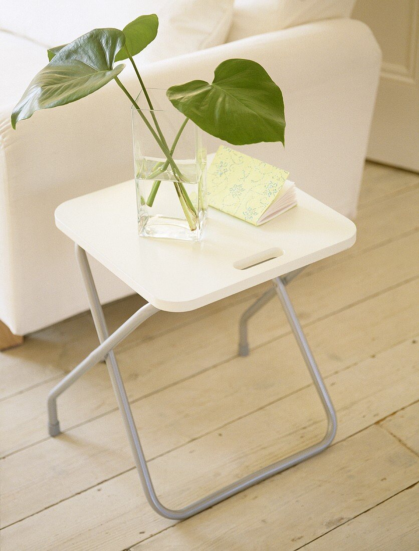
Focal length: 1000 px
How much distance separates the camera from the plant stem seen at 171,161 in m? 1.45 m
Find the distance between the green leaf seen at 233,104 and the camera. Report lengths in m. 1.34 m
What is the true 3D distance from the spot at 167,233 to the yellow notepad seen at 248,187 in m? 0.16 m
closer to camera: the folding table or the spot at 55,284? the folding table
